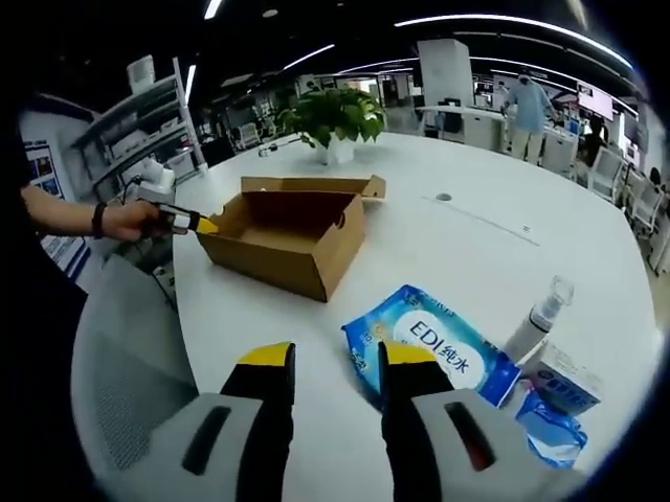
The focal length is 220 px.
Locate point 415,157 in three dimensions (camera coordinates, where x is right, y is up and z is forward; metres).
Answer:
(0.289, 0.331, 0.725)

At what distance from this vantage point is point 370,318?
22.3 centimetres

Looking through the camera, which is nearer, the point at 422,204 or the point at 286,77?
the point at 422,204

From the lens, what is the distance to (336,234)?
0.295 metres

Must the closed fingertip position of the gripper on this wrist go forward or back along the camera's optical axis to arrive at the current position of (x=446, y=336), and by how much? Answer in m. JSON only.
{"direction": "forward", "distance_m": 0.065}

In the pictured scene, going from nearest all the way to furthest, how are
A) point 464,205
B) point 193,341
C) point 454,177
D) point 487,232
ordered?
1. point 193,341
2. point 487,232
3. point 464,205
4. point 454,177

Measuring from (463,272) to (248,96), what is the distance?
20.490 feet

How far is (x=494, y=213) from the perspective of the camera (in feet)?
1.272

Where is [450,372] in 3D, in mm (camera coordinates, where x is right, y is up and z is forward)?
(107, -117, 161)

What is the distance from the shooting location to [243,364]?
0.265 feet

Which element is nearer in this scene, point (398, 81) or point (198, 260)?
point (198, 260)

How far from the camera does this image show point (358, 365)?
19.4 cm

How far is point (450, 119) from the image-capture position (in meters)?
3.327

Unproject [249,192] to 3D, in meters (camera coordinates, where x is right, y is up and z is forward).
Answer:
(-0.199, 0.127, 0.472)

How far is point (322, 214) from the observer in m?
0.413

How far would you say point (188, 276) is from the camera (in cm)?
40.8

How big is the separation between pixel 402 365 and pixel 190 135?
8.190 ft

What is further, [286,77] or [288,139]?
[286,77]

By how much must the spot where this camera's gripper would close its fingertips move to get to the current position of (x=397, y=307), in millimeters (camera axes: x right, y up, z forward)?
(57, -12, 106)

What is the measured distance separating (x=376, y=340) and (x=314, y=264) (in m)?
0.113

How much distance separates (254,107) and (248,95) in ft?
1.302

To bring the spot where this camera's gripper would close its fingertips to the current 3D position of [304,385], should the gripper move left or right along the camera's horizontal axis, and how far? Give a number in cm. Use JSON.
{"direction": "left", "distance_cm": 4.7}

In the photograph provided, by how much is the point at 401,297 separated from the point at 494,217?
0.320 metres

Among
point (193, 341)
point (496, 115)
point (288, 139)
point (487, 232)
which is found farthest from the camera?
point (496, 115)

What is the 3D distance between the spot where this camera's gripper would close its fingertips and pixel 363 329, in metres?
0.095

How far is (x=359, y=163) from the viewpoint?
74.4cm

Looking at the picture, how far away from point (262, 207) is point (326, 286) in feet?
0.963
